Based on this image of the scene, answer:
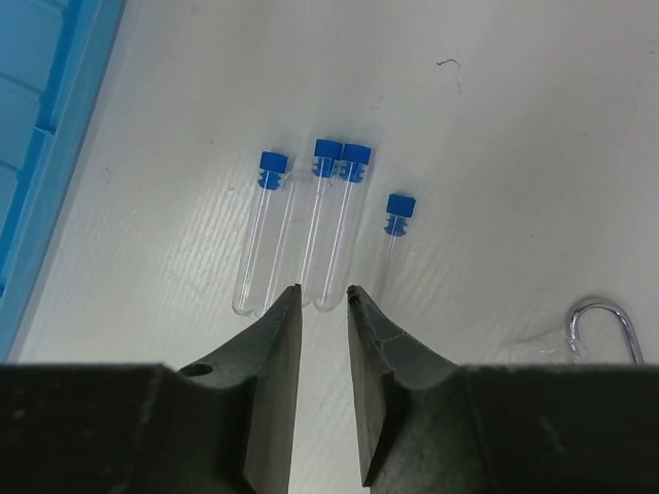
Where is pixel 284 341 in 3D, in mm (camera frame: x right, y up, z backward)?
(-10, -21, -92)

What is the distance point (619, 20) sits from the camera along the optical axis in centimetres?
17.7

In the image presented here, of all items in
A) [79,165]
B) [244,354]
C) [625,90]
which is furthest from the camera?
[79,165]

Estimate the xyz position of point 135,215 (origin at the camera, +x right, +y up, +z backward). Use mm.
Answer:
(-102, 17, -210)

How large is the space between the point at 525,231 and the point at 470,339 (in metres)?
0.061

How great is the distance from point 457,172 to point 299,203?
0.079m

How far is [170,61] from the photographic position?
196 millimetres

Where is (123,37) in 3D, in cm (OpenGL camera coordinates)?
(-10.2, 10.4, -19.6)

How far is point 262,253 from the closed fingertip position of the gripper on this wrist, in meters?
0.068

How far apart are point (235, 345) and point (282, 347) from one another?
0.035ft

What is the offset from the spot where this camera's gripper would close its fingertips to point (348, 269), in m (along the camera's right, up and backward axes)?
(0.012, 0.006, -0.056)

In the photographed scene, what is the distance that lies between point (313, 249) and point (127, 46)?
13.6 centimetres

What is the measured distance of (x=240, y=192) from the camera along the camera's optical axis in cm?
20.3

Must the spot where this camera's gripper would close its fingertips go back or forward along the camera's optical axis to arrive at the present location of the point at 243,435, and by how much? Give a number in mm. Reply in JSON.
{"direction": "back", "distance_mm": 95}

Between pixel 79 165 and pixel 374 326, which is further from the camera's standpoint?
pixel 79 165

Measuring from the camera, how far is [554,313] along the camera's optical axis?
7.91 inches

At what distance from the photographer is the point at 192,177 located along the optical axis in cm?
20.4

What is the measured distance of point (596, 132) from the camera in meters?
0.186

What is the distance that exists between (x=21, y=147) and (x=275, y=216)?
134mm

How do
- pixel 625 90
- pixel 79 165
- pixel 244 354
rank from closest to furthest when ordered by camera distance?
pixel 244 354
pixel 625 90
pixel 79 165

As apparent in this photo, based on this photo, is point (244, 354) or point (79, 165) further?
point (79, 165)

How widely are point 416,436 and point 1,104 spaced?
0.249 meters

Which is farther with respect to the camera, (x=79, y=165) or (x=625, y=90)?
(x=79, y=165)

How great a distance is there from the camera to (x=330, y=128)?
0.195 m

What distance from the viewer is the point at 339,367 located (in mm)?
215

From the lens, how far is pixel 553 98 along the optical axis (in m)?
0.185

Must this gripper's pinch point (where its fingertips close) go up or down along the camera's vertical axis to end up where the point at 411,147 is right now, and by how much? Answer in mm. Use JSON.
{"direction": "up", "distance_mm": 65}
